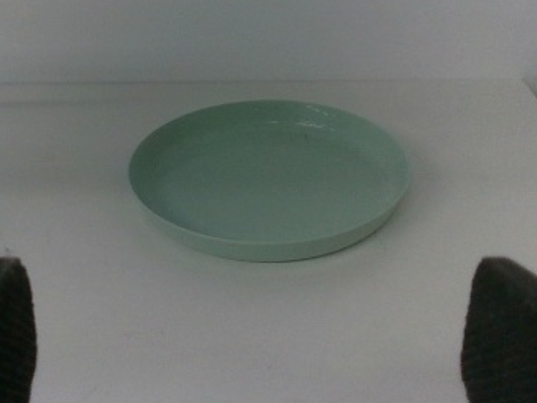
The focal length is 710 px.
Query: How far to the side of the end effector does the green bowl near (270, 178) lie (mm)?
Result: 34 mm to the right, more or less.
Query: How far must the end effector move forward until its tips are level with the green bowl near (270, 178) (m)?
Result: Around 0.351 m to go.
